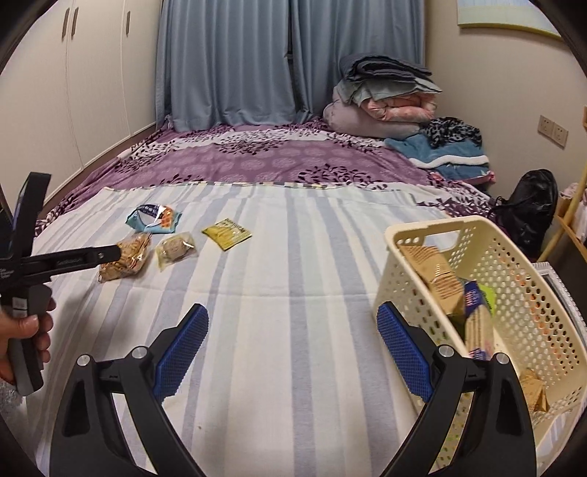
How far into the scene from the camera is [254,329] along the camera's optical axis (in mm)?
224

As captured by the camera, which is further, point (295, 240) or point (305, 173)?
point (305, 173)

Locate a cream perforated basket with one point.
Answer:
(514, 264)

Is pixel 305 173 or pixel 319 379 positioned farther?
pixel 305 173

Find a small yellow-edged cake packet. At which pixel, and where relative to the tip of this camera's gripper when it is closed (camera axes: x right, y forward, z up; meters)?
(176, 250), offset (-0.166, 0.163, 0.025)

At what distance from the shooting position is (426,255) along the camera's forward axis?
0.16 m

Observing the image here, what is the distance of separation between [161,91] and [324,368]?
1664 mm

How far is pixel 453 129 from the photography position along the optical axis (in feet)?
2.77

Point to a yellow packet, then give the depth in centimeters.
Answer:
[226, 233], 34.1 centimeters

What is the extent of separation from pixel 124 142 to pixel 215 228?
1.15 metres

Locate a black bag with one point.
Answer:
(532, 209)

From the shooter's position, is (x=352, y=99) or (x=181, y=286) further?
(x=352, y=99)

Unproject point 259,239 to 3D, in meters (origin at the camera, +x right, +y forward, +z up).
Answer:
(-0.051, 0.352, 0.005)

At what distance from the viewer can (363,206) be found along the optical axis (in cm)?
47.3

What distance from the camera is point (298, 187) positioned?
662 mm

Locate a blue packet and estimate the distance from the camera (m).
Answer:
(154, 218), 0.369 m

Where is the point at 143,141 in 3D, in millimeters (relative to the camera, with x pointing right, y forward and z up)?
(-904, 1056, 609)

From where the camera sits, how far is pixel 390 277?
0.19m

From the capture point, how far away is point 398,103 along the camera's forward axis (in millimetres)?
991

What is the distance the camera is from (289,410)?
0.16 metres

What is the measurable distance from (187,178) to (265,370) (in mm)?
720

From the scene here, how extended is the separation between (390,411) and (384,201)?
0.57m
